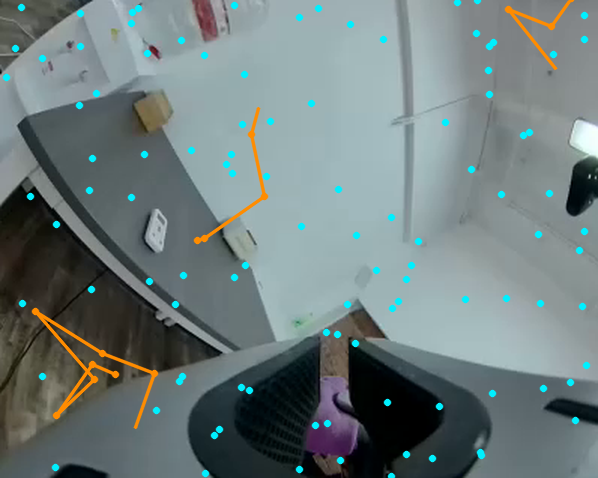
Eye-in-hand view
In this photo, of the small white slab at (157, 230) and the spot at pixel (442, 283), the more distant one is the spot at pixel (442, 283).
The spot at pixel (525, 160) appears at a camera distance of 1.39 m.
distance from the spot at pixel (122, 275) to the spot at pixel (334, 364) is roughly 1.87 m
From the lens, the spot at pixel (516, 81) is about 1.14 m away.
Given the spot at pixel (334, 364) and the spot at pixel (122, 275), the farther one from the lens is the spot at pixel (334, 364).
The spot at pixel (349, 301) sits 2.05 m from the camera.
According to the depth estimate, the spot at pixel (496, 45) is 1.10 m from the camera.
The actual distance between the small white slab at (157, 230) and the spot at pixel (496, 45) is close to 2.61 m.
